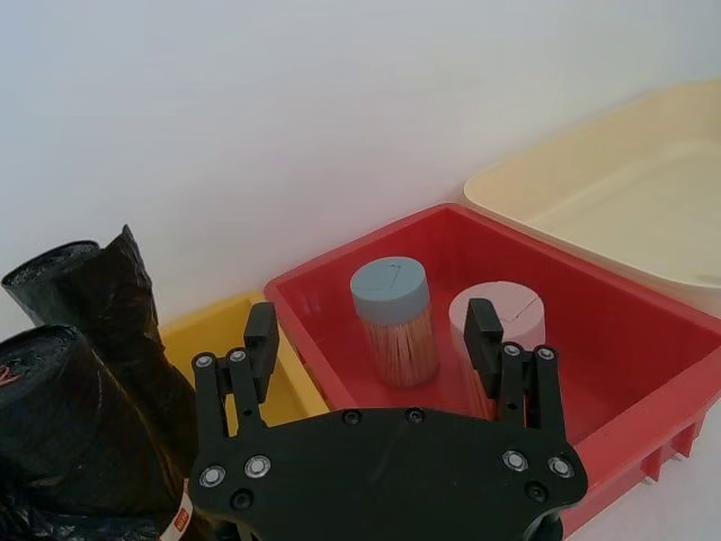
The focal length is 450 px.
camera depth of the surface at 117,333:
226 mm.
the surface at 196,311 or the surface at 463,87 in front:
The surface at 196,311.
depth order the surface at 344,28 vs the surface at 650,309 - farther:
The surface at 344,28.
Distance (the surface at 712,357, the surface at 463,87):
290 mm.
farther from camera (the surface at 712,357 vs the surface at 498,138):
The surface at 498,138.
est. distance the surface at 117,333 to the surface at 196,311:
113 mm.
